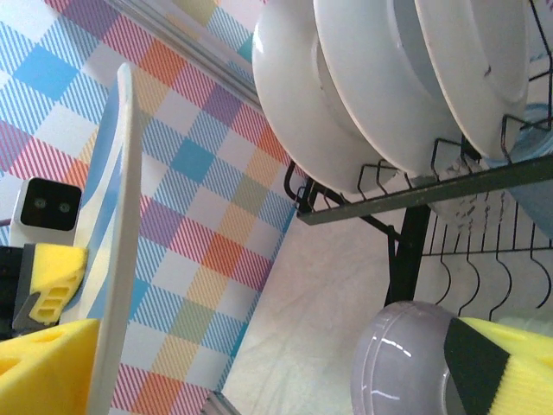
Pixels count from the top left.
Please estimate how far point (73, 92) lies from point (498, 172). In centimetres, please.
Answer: Approximately 80.4 centimetres.
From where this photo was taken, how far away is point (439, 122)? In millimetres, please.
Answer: Approximately 237 millimetres.
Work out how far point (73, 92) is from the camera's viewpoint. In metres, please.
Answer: Approximately 0.724 metres.
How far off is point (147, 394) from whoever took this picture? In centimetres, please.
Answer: Approximately 75.1 centimetres.
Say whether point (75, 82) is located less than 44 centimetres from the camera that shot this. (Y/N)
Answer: N.
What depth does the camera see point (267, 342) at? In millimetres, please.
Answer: Approximately 732 millimetres.
